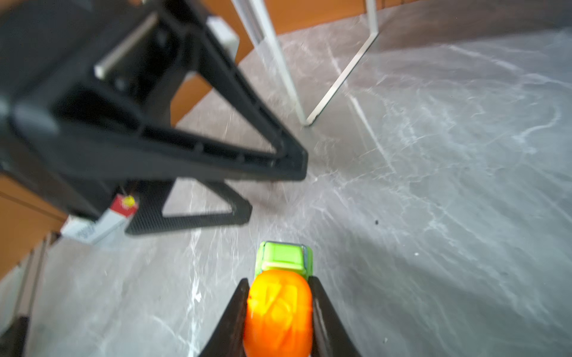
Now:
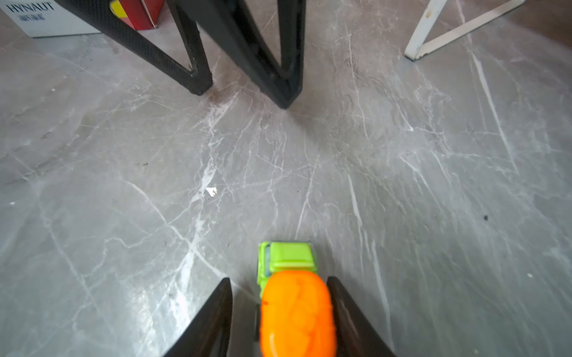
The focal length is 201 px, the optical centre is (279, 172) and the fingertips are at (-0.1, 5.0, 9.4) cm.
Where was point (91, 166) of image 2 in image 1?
[130, 316]
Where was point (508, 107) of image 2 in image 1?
[380, 122]
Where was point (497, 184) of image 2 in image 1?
[381, 189]
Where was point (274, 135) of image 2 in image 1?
[230, 234]
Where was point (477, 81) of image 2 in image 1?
[356, 115]
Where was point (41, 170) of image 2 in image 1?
[104, 334]
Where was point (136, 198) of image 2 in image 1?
[156, 326]
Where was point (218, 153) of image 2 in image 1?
[199, 266]
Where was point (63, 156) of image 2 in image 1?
[114, 317]
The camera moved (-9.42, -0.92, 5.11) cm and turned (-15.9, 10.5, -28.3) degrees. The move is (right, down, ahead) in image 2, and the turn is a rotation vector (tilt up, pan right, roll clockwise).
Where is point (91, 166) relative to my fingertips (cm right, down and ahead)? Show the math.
Same point in image 1: (130, 316)
Lens distortion: small
With the camera's turn undone = (130, 316) rotated by (15.9, -10.5, 28.3) degrees = (40, 166)
Disparity in x = 40 - 91 = -51 px
Pixels from centre = 40 - 279 = -239 px
Depth = (focal length * move right - pixels from centre * move ahead) / disparity = (201 * (-9.42) - (-239) * 5.11) / (-51) = (-1893.42 - (-1221.29)) / (-51) = -672.13 / (-51) = 13.2 cm
Right of the camera = (x - centre x) * depth / focal length = (91 - 279) * 13.2 / 201 = -12.3 cm
Down from the camera = (y - centre y) * depth / focal length = (166 - 172) * 13.2 / 201 = -0.4 cm
Offset = (right, down, depth) - fingertips = (-12.3, -0.4, 13.2) - (-0.1, 5.0, 9.4) = (-12.2, -5.4, 3.8) cm
If I closed now, would that point be between the fingertips? no
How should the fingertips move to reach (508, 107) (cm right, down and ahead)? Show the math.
Same point in image 1: (380, 122)
Lens distortion: small
With the camera's turn undone = (380, 122) rotated by (15.9, -10.5, 28.3) degrees = (368, 114)
Disparity in x = 368 - 508 = -140 px
Pixels from centre = 368 - 279 = 89 px
Depth = (focal length * move right - pixels from centre * move ahead) / disparity = (201 * (-9.42) - 89 * 5.11) / (-140) = (-1893.42 - 454.79) / (-140) = -2348.21 / (-140) = 16.8 cm
Right of the camera: about 19.2 cm
Down from the camera: about -5.0 cm
Offset = (right, down, depth) - fingertips = (19.2, -5.0, 16.8) - (-0.1, 5.0, 9.4) = (19.3, -10.0, 7.4) cm
If I closed now, would that point be between the fingertips? no
